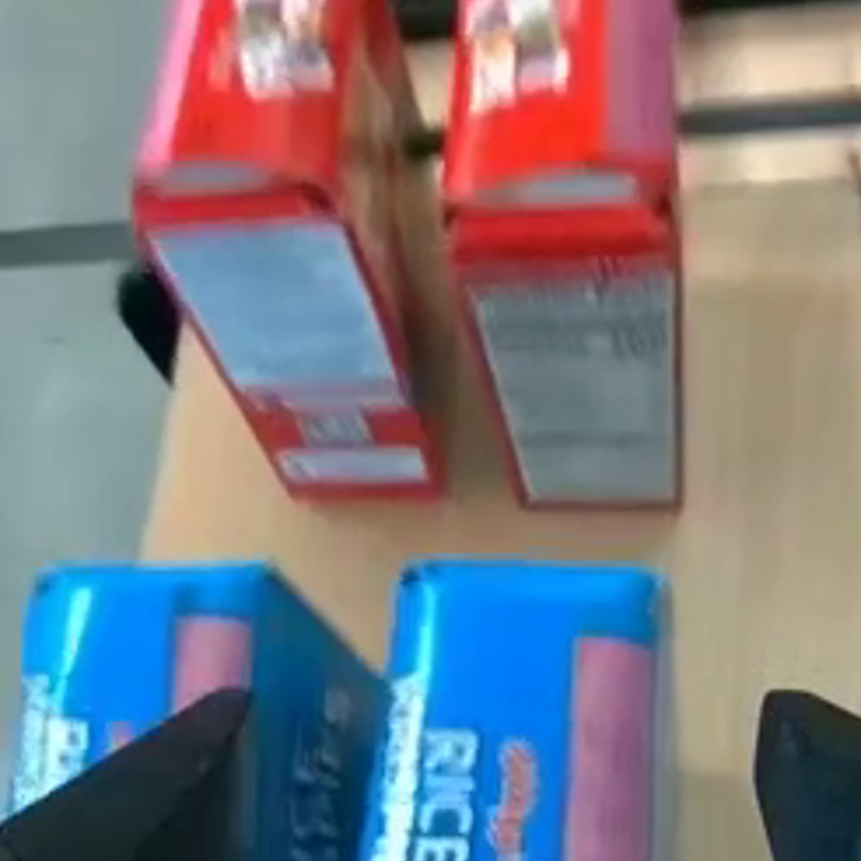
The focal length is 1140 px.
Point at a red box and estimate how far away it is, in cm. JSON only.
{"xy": [565, 64], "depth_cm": 18.7}
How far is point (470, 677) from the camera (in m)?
0.152
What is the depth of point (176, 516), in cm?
31.7
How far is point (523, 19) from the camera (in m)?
0.193
